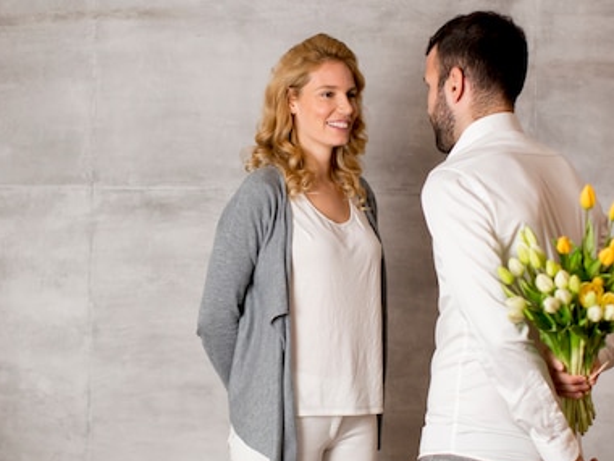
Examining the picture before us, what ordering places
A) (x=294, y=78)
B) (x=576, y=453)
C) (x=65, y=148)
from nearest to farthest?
(x=576, y=453) < (x=294, y=78) < (x=65, y=148)

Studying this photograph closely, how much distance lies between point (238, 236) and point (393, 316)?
3.27ft

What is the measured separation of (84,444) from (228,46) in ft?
4.41

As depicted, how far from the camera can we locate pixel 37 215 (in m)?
2.84

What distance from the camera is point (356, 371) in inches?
84.3

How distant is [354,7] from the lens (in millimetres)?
2918

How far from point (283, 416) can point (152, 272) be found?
979 mm

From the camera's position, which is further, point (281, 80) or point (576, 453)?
point (281, 80)

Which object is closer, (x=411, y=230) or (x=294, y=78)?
(x=294, y=78)

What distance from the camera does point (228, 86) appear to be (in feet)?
9.45

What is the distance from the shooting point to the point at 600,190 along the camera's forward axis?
3023 mm

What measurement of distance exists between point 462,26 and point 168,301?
1.48 m

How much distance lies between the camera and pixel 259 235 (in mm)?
2103

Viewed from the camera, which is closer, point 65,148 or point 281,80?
point 281,80

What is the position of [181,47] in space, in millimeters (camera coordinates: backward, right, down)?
(-2867, -396, -577)

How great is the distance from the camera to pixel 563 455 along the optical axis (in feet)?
5.01

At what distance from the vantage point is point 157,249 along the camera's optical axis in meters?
2.87

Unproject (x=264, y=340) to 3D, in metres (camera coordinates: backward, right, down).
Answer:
(-2.08, -0.10, 0.25)

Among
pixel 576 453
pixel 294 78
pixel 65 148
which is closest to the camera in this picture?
pixel 576 453

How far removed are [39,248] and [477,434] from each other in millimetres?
1713

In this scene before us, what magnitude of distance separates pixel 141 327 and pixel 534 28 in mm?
1584

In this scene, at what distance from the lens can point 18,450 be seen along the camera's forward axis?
2843 mm

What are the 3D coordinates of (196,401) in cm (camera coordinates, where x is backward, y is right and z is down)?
(-288, -35, 55)
